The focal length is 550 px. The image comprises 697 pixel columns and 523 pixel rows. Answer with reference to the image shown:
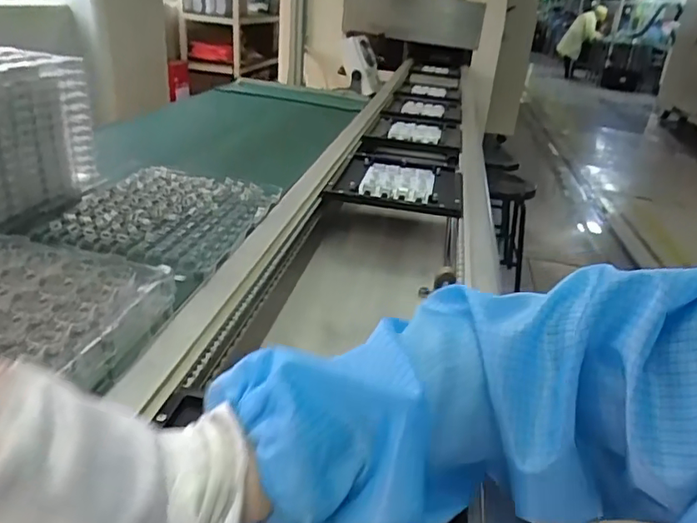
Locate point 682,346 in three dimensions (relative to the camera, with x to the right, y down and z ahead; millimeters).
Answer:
(165, 42, 260)

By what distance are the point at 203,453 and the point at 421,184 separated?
2.658ft

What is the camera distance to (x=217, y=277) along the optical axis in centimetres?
62.8

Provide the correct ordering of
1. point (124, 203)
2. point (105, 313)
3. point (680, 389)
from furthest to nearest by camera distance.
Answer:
point (124, 203), point (105, 313), point (680, 389)

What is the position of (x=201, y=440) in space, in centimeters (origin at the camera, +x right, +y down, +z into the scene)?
(-7.1, 8.8, 27.4)

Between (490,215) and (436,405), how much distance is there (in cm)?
227.2

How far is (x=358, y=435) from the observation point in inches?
11.18

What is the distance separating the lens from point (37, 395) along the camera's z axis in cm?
23.9

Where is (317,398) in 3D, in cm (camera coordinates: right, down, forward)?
(-1.5, 6.9, 27.6)

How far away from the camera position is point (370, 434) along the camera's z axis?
0.924 ft

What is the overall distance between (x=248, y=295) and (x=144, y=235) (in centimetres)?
15.1

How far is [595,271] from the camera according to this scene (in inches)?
13.47

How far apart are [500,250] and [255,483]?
2450mm

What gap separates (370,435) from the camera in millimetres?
281

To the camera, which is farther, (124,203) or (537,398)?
(124,203)

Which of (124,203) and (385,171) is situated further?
(385,171)

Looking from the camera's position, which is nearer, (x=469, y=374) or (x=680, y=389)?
(x=680, y=389)

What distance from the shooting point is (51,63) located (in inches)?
27.27

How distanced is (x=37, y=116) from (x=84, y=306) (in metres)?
0.36

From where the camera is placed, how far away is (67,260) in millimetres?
531

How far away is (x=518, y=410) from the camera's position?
0.30 m

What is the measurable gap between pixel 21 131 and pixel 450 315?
594mm

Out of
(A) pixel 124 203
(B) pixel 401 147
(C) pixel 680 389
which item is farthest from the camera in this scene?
(B) pixel 401 147
